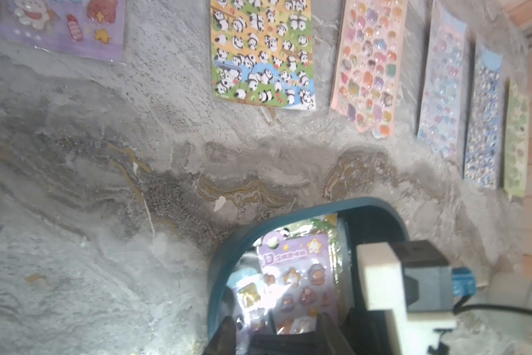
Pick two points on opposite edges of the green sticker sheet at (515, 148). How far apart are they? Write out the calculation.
Physical size ≈ 19.0 cm
Edges: (514, 195), (518, 90)
Size in pixels = √((518 - 514)² + (195 - 90)²) = 105 px
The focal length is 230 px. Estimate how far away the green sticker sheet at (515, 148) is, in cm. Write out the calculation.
Distance = focal length · physical size / size in pixels = 230 · 19.0 / 105 = 41.6 cm
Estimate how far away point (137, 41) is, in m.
0.15
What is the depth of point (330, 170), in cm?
23.0
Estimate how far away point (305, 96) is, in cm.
20.7
